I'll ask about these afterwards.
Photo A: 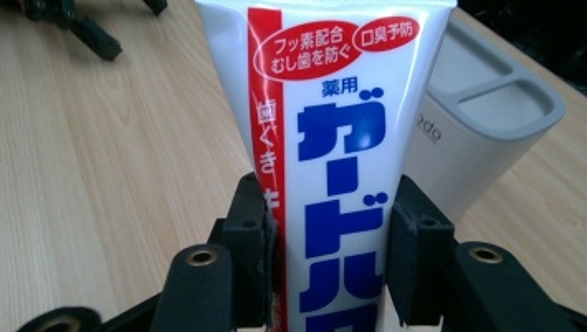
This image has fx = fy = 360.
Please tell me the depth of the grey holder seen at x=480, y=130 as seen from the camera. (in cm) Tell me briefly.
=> 17.7 centimetres from the camera.
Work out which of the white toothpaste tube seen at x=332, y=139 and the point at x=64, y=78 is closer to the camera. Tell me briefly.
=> The nearer one is the white toothpaste tube seen at x=332, y=139.
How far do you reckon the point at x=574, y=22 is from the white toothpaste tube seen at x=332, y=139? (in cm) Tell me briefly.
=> Approximately 229.1 centimetres.
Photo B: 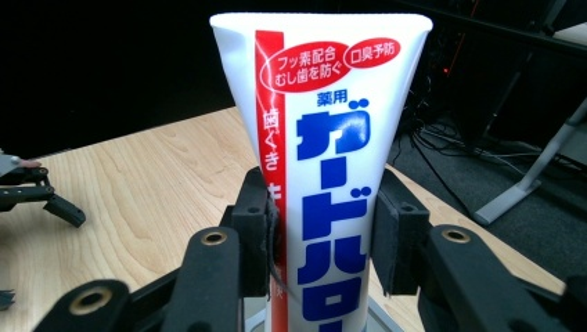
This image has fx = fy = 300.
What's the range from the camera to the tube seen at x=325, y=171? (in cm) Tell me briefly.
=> It's roughly 7.8 centimetres from the lens.
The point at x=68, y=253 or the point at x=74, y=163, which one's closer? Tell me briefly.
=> It looks like the point at x=68, y=253 is nearer.
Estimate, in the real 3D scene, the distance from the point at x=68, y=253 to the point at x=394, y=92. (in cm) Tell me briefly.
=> Around 36.8 centimetres.
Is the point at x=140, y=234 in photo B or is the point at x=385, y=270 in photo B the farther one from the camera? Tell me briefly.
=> The farther one is the point at x=140, y=234 in photo B.
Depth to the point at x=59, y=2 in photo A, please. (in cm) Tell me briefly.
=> 30.9 centimetres or so.
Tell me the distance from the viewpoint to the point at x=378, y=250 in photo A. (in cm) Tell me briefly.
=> Roughly 8.4 centimetres from the viewpoint.
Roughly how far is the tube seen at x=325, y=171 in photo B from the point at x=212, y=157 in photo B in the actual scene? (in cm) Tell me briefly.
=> roughly 39.8 centimetres
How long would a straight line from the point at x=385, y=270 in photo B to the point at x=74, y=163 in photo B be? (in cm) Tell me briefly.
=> They're about 47.3 centimetres apart.
